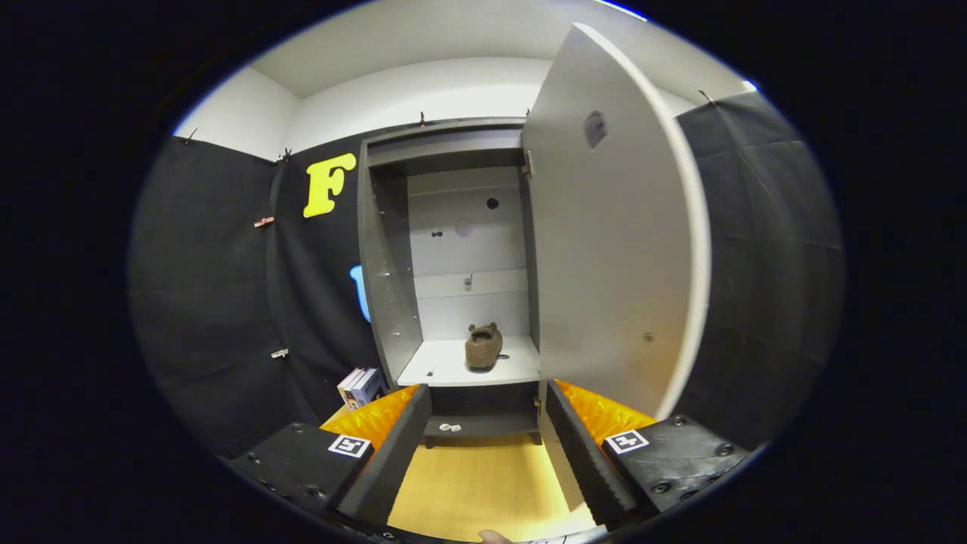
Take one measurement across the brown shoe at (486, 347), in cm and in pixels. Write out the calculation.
True size ≈ 9.5 cm
Edge pixels: (464, 347), (502, 347)
Apparent size = 502 − 464 = 38 px
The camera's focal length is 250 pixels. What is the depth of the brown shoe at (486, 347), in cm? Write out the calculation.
Distance from the camera = focal length × true size / apparent size = 250 × 9.5 / 38 = 62.5 cm
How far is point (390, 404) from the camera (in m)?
0.110
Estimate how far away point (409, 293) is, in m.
0.709
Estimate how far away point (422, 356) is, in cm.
66.6
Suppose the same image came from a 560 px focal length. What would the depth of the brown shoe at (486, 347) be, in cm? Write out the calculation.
Distance from the camera = focal length × true size / apparent size = 560 × 9.5 / 38 = 140.0 cm
